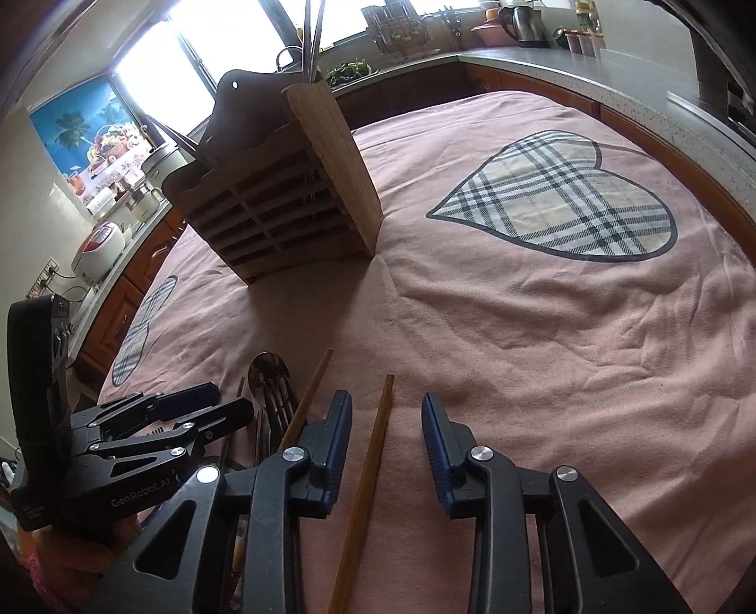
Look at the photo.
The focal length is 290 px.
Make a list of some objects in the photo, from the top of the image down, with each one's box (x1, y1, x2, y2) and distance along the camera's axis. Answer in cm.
1. wooden utensil holder: [163, 82, 383, 284]; 17.6 cm
2. wooden chopstick: [278, 348, 334, 451]; 13.8 cm
3. metal spoon: [248, 352, 298, 450]; 16.2 cm
4. wooden chopstick: [328, 375, 395, 614]; 10.6 cm

